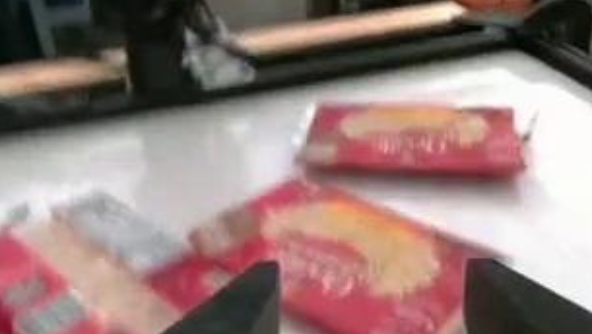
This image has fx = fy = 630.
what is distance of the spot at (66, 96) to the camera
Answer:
Roughly 549 millimetres from the viewpoint.
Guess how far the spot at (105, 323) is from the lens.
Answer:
Roughly 309 millimetres.
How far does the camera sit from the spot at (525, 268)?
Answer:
It's about 345 millimetres away.
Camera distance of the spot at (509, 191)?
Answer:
Roughly 411 millimetres.
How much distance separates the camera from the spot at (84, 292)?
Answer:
330 millimetres, roughly.
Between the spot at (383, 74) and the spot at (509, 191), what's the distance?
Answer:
Just about 213 millimetres.
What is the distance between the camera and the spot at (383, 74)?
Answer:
It's roughly 589 millimetres from the lens.
